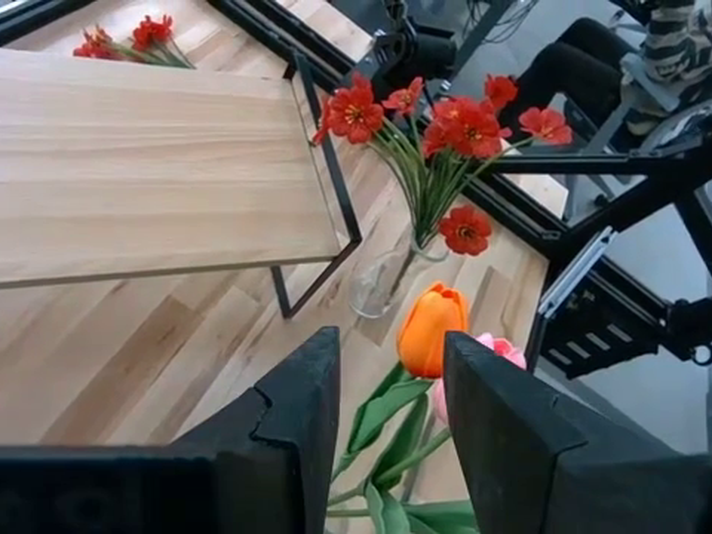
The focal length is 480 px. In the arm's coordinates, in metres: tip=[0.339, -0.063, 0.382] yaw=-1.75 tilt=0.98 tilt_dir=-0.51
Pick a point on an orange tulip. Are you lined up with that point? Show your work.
Orange tulip: pixel (430, 330)
Spot straight below the gripper: (171, 511)
Error right in the image ≈ 0.066 m
Error up in the image ≈ 0.054 m
Image right, in the arm's axes = (cos(yaw), sin(yaw)) = (cos(-1.75), sin(-1.75)) = (-0.178, -0.984)
Image up, in the arm's axes = (-sin(yaw), cos(yaw)) = (0.984, -0.178)
Move = error right × image right + error up × image up = 0.066 × (-0.178, -0.984) + 0.054 × (0.984, -0.178) = (0.041, -0.075) m
New position = tip + move = (0.339, -0.063) + (0.041, -0.075) = (0.380, -0.138) m
Distance to move = √(0.041² + (-0.075)²) = 0.085 m
Lined up (within 0.02 m)? 0.085 ≥ 0.02, so no
